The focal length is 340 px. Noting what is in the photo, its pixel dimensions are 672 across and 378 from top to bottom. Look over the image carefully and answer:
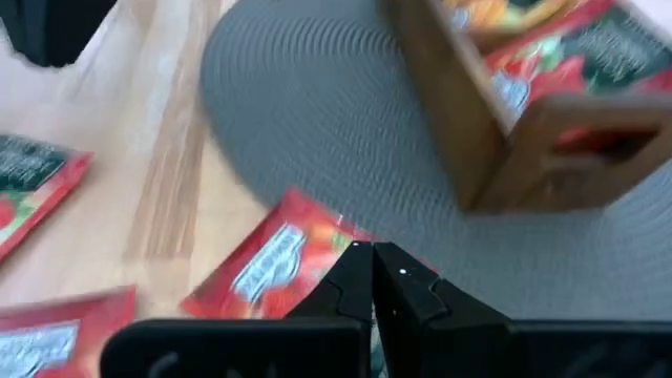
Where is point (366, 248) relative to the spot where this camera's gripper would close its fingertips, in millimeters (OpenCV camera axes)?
(-2, -3, -11)

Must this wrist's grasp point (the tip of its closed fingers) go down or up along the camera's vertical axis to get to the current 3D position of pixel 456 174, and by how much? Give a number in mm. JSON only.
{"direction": "up", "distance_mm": 27}

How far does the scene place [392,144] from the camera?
186mm

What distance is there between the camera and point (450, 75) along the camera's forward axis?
0.17 m

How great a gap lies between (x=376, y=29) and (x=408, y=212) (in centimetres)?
16.0

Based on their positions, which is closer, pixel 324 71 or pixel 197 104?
pixel 197 104

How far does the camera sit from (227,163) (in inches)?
6.67

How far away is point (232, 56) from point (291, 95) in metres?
0.05

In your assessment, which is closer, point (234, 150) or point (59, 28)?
point (59, 28)

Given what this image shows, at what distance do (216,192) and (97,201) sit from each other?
0.169 ft

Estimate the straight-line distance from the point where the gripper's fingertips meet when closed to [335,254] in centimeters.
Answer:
2.1

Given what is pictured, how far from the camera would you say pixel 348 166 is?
0.573 ft

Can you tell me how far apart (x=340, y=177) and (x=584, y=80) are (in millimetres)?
118

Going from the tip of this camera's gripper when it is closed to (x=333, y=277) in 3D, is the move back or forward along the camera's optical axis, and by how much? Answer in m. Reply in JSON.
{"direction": "back", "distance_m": 0.032}

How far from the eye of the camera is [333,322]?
3.7 cm

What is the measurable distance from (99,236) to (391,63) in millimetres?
191

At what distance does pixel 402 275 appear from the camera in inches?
3.09

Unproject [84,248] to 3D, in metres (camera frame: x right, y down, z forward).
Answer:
(-0.102, 0.022, 0.137)

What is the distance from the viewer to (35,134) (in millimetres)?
170

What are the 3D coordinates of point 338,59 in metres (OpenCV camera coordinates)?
(0.000, -0.088, 0.226)

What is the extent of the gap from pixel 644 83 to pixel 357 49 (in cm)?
15.7

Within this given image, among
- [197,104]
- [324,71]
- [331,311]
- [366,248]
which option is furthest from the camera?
[324,71]

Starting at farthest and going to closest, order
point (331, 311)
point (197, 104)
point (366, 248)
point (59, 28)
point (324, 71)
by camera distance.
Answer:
point (324, 71)
point (197, 104)
point (59, 28)
point (366, 248)
point (331, 311)

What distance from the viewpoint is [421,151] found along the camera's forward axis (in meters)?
0.18

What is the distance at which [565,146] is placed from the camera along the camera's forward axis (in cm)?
14.0

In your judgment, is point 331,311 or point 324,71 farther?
point 324,71

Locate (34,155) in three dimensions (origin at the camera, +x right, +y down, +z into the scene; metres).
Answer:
(-0.141, -0.017, 0.157)
